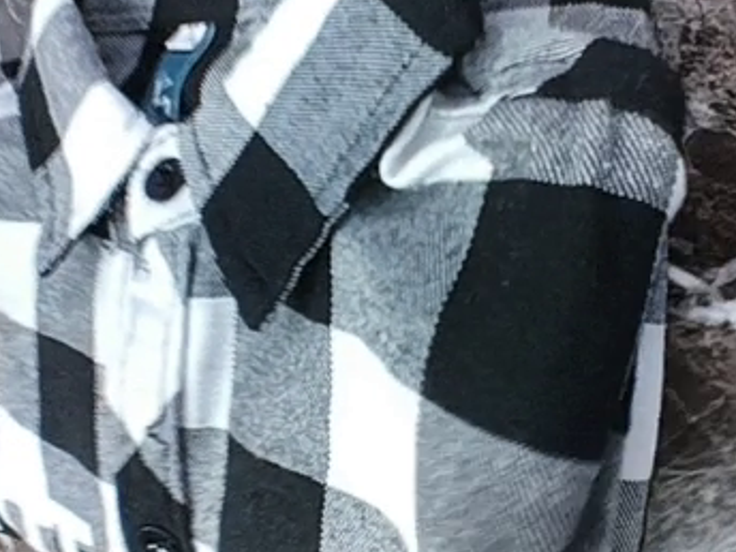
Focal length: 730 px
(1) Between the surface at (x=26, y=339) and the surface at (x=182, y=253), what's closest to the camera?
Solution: the surface at (x=182, y=253)
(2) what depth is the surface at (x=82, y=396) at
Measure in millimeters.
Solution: 209 mm
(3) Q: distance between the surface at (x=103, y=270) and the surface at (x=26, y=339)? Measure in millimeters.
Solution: 54 mm
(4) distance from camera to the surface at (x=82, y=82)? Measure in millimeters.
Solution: 188 mm
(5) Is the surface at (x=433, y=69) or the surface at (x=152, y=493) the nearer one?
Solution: the surface at (x=433, y=69)
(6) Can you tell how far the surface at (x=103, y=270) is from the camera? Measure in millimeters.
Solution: 200 mm
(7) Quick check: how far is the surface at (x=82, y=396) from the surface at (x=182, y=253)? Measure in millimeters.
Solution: 67 mm
